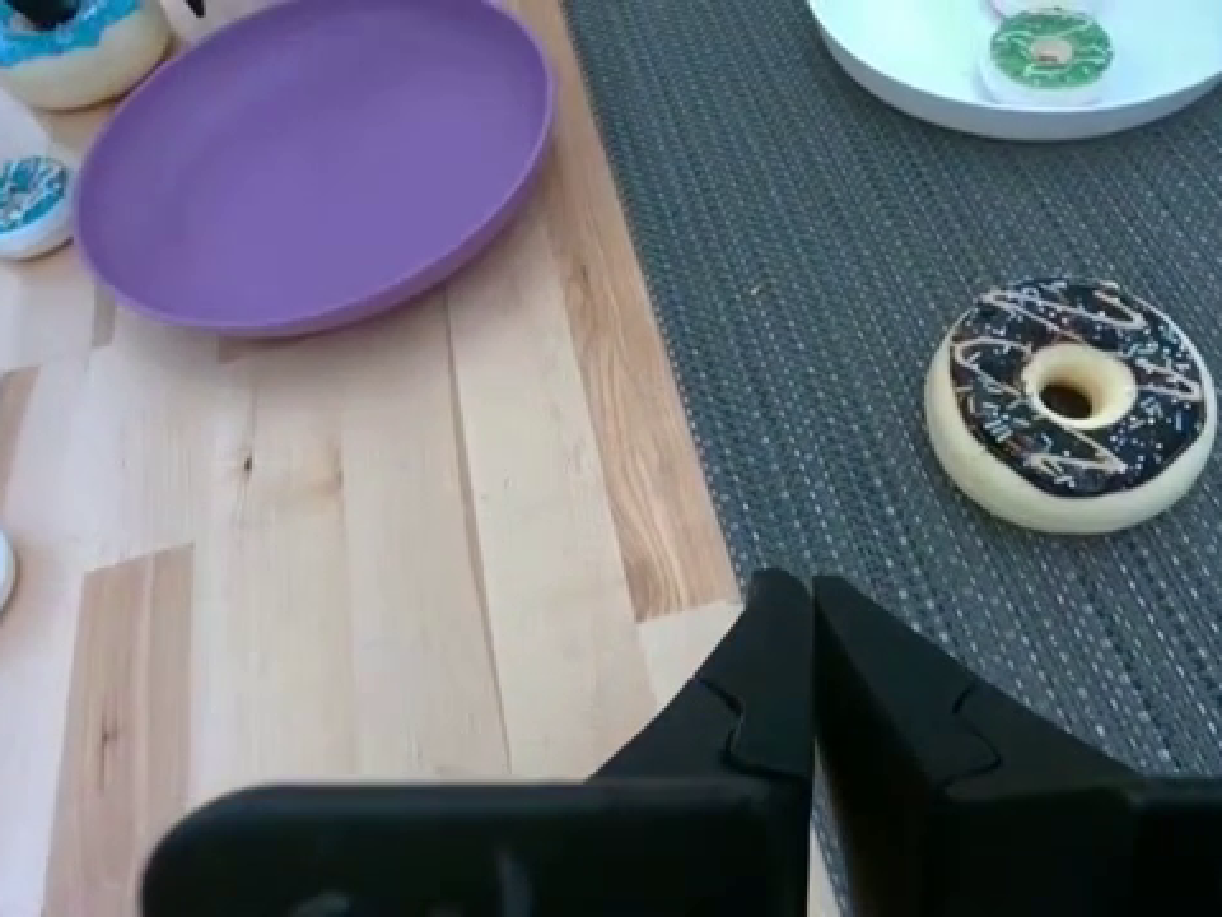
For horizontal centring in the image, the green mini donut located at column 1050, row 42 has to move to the left.
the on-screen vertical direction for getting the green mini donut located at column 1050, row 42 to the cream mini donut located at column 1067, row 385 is down
